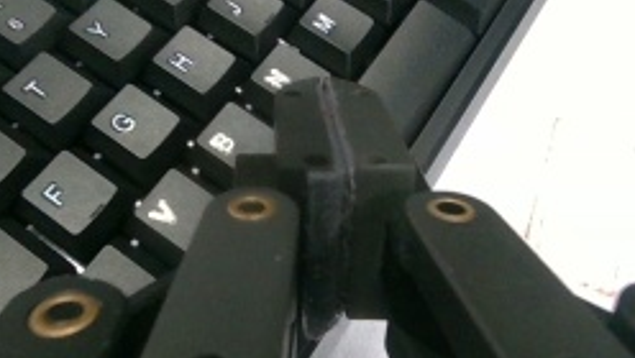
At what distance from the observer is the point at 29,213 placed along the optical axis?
101 mm

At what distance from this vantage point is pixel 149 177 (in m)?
0.109

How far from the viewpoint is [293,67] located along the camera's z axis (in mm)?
121

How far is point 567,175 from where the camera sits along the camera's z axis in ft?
0.468

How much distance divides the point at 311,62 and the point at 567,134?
0.072 m

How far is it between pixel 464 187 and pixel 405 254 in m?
0.064

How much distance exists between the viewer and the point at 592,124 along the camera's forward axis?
15.0 centimetres

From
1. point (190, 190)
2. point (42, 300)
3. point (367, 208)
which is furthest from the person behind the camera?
point (190, 190)

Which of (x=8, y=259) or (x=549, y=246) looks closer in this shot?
(x=8, y=259)

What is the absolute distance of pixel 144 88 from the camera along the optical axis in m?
0.117

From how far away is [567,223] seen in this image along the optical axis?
0.450 feet

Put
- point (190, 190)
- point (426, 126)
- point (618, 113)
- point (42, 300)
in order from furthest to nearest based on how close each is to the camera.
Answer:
point (618, 113)
point (426, 126)
point (190, 190)
point (42, 300)

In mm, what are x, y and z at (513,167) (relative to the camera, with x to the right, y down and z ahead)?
(48, -3, 141)

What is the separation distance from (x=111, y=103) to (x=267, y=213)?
5.2 centimetres

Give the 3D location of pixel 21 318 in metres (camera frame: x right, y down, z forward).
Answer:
(-0.033, 0.016, 0.060)

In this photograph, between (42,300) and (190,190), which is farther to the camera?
(190,190)

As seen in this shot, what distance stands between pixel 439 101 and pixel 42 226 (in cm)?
8.8

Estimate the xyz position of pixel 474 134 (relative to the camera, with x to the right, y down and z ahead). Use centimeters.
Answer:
(4.0, -1.1, 14.4)

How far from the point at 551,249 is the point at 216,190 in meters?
0.080

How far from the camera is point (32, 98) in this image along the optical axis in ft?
0.352

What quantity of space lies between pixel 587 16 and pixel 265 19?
0.100 metres

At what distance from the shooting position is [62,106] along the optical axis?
0.108 m

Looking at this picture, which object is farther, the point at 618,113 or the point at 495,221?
the point at 618,113
